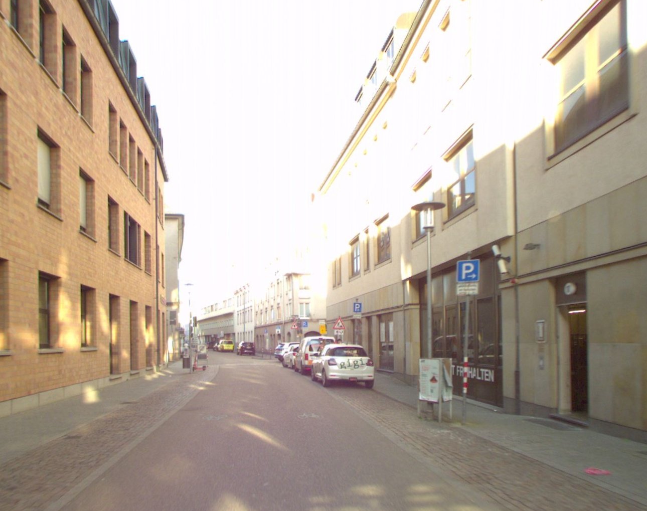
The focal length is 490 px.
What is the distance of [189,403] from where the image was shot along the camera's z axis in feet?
38.9

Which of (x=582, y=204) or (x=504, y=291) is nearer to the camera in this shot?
(x=582, y=204)

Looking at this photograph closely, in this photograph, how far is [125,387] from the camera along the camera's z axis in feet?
53.6

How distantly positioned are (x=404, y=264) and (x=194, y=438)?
13.8m

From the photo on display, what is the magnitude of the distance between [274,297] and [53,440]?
155 ft

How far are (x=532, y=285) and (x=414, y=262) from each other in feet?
25.2

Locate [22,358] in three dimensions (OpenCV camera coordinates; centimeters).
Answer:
(-721, 237, 1059)

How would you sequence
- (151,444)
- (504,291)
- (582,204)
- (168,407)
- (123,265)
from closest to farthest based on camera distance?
1. (151,444)
2. (582,204)
3. (168,407)
4. (504,291)
5. (123,265)

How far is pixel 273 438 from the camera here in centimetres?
722

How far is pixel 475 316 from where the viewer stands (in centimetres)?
1459

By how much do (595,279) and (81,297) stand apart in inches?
536

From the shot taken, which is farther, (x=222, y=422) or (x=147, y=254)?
(x=147, y=254)

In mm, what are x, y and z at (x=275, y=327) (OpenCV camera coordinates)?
(-5228, 7379, 49259)

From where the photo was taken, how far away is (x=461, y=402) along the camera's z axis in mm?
13298

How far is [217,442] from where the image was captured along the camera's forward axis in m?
6.92

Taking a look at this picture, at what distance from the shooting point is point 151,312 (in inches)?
983

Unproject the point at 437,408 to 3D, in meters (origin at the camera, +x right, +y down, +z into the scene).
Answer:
(2.64, 3.62, 11.55)

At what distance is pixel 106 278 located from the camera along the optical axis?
17436 millimetres

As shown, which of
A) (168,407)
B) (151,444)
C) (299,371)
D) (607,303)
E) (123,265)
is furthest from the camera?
(299,371)

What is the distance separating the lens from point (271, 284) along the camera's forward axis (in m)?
56.3

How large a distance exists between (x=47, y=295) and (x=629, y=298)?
1354 cm

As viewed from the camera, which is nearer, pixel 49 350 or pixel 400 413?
pixel 400 413

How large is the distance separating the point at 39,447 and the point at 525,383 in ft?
32.1
